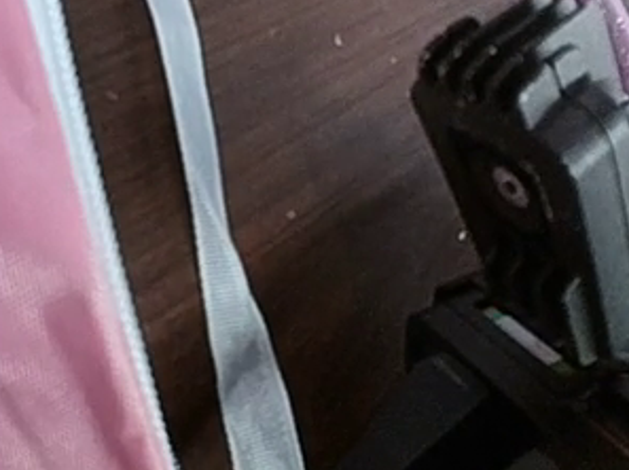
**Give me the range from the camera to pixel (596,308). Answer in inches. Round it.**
The camera is 4 in from pixel (596,308).

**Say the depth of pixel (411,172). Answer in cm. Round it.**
24 cm, roughly.

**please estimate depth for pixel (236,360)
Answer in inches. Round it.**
About 7 in.

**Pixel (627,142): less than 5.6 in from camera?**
Yes

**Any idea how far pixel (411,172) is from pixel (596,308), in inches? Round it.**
Roughly 6 in.

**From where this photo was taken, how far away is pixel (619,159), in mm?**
Somewhere near 87 mm.

